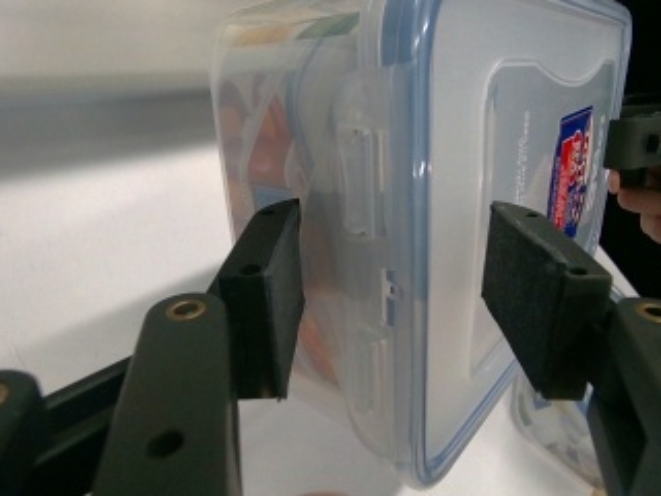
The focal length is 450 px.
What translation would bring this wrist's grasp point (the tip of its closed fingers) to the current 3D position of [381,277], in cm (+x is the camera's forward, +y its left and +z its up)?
(0.5, 0.0, -1.2)

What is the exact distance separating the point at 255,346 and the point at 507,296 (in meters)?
0.059

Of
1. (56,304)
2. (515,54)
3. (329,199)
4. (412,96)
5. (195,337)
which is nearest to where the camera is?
(195,337)

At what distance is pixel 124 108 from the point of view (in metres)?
0.227

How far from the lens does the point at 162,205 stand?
0.208 m

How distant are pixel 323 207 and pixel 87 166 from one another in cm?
12.9

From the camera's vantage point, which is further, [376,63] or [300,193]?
[300,193]

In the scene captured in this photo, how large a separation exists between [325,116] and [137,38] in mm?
177

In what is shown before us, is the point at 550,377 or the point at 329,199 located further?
the point at 329,199

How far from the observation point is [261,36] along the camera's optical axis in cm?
12.9

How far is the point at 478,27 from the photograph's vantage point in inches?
4.35

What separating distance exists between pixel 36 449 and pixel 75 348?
0.350ft

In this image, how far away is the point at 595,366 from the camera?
79 millimetres

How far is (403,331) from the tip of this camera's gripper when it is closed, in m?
0.027

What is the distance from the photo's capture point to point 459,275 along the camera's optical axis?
5.30 inches

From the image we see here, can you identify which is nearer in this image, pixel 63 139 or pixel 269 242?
pixel 269 242

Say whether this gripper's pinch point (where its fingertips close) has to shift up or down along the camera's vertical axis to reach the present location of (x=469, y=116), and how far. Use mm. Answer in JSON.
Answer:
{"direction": "up", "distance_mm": 32}

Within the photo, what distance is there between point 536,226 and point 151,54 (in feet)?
0.712

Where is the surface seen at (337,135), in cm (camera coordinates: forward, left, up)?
(10.7, -0.2, 2.7)

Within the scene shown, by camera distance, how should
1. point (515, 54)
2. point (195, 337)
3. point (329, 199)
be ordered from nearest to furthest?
point (195, 337)
point (329, 199)
point (515, 54)

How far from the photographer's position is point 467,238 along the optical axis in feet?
0.442

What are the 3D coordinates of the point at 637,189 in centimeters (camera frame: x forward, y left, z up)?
(27.5, -19.9, 3.8)

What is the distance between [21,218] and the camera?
17.5 centimetres

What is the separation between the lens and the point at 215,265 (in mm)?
206

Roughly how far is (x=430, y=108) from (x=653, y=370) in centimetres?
6.6

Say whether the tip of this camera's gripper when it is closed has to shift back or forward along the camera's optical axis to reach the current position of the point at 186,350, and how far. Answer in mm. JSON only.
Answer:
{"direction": "back", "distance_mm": 37}

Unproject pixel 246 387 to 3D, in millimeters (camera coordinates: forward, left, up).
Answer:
(90, 16, -28)
